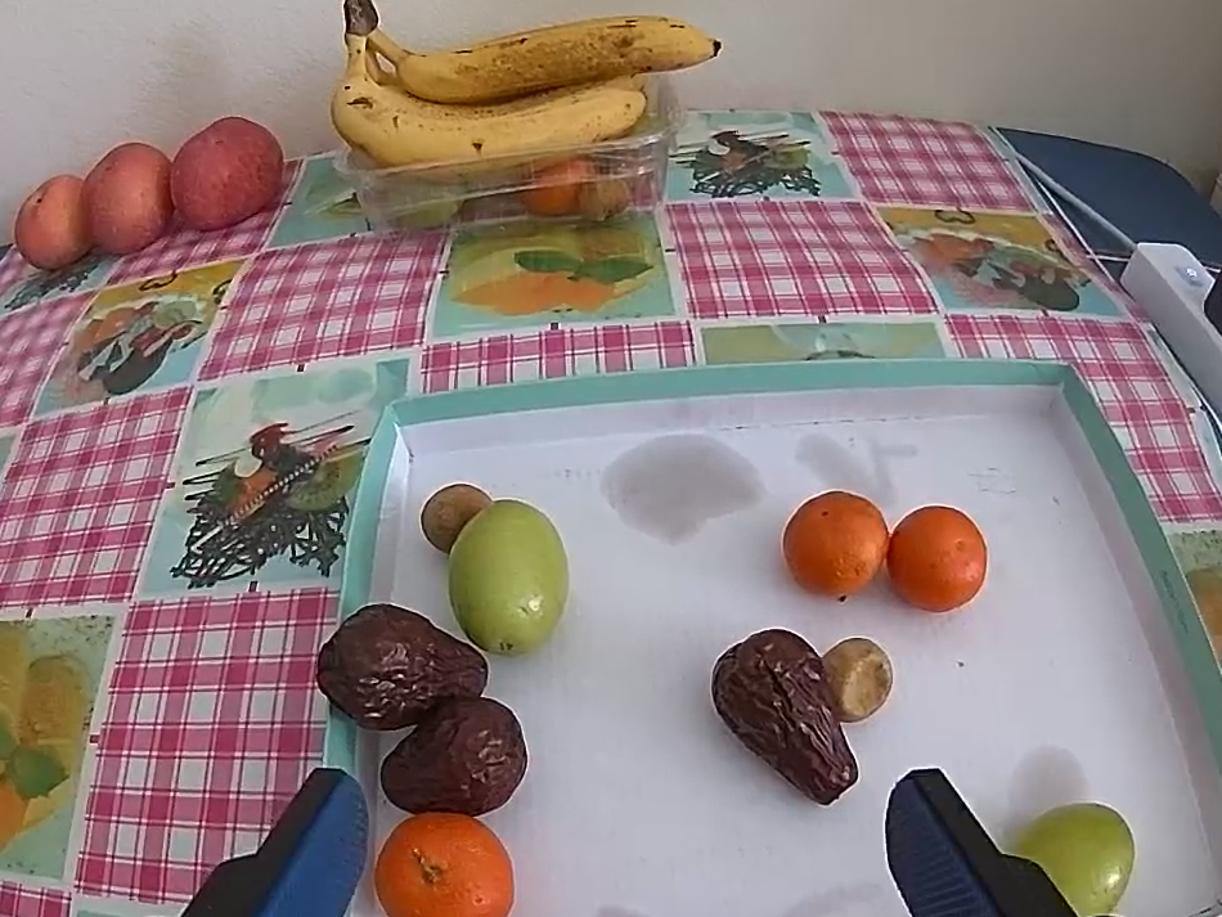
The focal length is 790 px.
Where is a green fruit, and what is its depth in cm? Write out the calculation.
Position in the image: (506, 575)
Edge pixels: (508, 499), (508, 656)
Span in pixels = 656 − 499 = 157 px
Actual span ≈ 5.0 cm
Distance from the camera = focal length × actual span / span in pixels = 790 × 5.0 / 157 = 25.2 cm
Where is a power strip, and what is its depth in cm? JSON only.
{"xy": [1191, 320], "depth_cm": 32.4}
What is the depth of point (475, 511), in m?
0.27
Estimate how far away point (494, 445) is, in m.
0.31
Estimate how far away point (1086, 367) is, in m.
0.32
